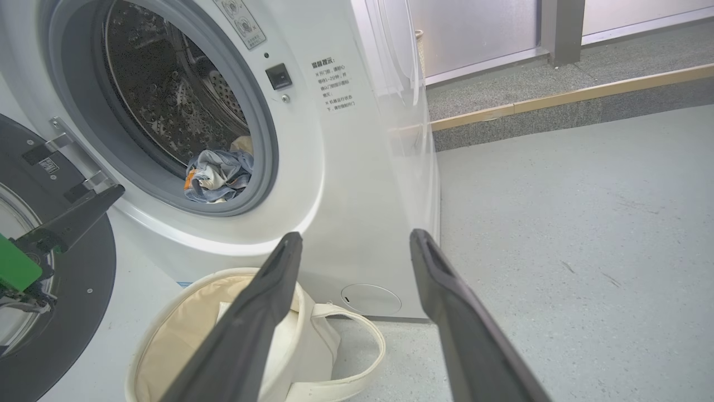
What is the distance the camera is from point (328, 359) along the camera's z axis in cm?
47.3

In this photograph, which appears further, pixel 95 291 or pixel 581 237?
pixel 581 237

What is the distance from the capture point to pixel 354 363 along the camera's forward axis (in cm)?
51.1

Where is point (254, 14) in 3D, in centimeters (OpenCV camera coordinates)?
(-9.4, -17.4, 25.0)

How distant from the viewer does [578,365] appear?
1.305 ft

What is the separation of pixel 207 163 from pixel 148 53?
312mm

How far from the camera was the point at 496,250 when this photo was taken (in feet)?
2.00

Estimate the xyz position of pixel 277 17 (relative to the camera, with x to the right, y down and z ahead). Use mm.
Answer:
(-67, -159, 234)

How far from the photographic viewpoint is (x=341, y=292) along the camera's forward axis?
509 millimetres

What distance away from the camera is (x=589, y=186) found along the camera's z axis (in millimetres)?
659

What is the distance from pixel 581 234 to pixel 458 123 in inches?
19.95

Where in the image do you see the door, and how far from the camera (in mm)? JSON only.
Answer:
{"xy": [84, 290], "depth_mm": 430}

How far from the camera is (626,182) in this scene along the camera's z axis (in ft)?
2.07

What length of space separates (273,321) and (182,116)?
2.415ft

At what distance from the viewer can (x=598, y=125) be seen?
0.82m

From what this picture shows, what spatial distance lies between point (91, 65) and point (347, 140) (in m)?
0.41

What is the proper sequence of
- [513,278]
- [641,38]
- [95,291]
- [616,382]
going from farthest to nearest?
1. [641,38]
2. [513,278]
3. [95,291]
4. [616,382]

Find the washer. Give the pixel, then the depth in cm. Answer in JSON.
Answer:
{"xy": [346, 183], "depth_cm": 33.6}

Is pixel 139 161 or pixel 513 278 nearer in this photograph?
pixel 139 161
